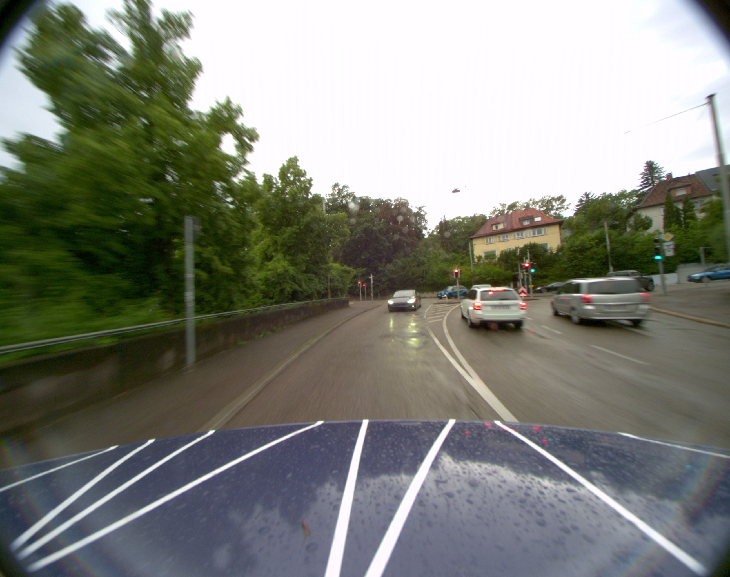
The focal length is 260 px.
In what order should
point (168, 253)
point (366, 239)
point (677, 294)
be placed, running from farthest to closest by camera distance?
point (366, 239)
point (677, 294)
point (168, 253)

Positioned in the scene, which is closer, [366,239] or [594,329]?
[594,329]

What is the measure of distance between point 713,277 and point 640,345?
3227cm

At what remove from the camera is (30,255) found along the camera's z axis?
14.9ft

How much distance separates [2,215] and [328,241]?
13.5 metres

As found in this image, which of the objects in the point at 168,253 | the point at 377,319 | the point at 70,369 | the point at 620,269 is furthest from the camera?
the point at 620,269

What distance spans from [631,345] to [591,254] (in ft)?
127

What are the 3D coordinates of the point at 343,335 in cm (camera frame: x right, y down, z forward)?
(-87, 165, 961)

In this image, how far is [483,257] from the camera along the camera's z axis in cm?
5294

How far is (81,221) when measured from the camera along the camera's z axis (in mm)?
4189

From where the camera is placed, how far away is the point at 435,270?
45.8 m

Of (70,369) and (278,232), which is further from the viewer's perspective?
(278,232)

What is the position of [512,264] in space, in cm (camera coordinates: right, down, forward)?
(2358, -438, 4140)

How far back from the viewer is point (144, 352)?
14.1 ft

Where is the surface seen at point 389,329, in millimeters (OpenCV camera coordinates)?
(999, 1616, 10945)

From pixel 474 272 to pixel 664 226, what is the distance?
2489 centimetres

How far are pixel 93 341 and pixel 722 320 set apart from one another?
17397 millimetres

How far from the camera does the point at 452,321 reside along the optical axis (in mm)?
12534

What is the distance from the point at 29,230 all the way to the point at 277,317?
6528mm

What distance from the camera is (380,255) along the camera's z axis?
161ft

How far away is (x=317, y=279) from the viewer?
1849 centimetres

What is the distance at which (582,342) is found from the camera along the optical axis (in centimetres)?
762
